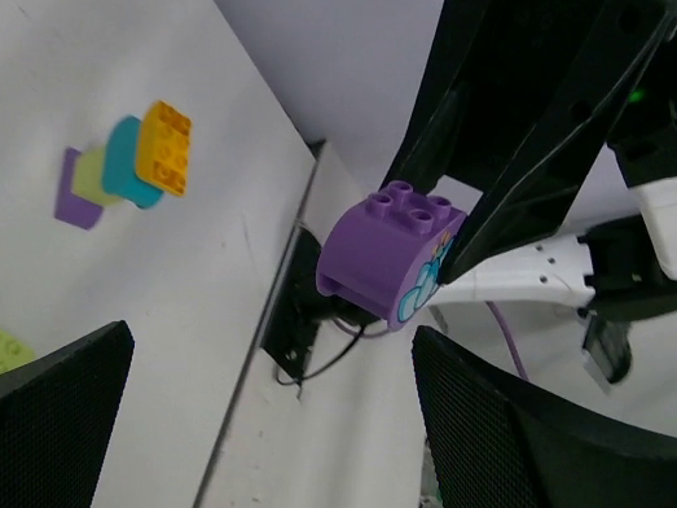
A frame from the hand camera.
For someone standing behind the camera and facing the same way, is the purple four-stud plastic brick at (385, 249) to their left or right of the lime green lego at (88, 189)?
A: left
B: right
B
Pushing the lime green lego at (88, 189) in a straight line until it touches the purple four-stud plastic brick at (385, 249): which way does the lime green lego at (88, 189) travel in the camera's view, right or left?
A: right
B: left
A
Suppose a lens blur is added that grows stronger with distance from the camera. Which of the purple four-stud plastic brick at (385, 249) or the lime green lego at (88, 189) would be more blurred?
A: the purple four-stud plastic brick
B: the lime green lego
B
